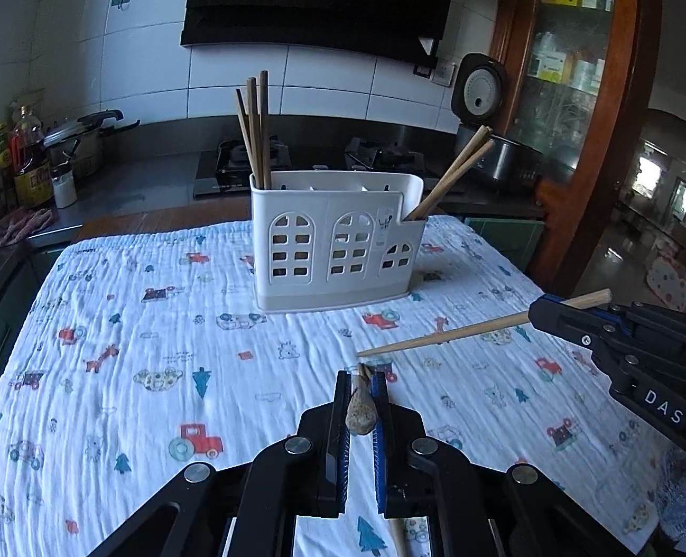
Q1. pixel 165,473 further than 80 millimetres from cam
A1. Yes

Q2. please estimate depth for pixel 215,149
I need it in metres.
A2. The camera is 0.992 metres from pixel 215,149.

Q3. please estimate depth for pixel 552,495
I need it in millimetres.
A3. That's 45 millimetres.

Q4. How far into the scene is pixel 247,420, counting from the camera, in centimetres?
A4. 24.3 centimetres, roughly.

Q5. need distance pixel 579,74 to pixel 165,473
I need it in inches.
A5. It's about 58.2 inches.

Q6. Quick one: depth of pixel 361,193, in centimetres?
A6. Roughly 30.2 centimetres.

